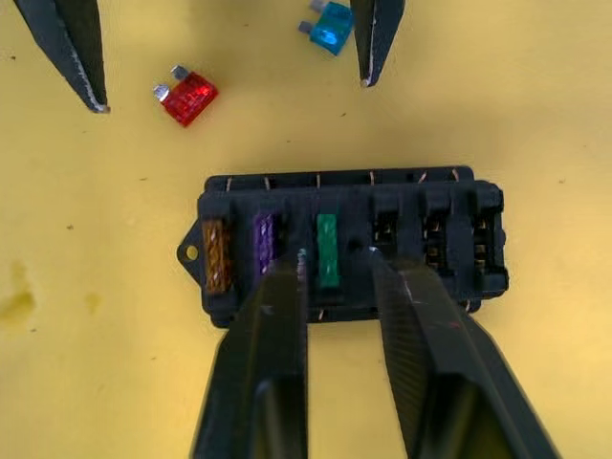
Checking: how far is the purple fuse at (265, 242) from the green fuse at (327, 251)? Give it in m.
Roughly 0.02m
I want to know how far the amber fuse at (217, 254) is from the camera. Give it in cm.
Roughly 11cm
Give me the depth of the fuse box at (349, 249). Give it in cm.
Roughly 12cm
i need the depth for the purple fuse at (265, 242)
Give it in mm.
Roughly 112mm
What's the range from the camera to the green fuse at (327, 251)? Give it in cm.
Roughly 11cm
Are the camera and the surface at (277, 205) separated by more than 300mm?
No
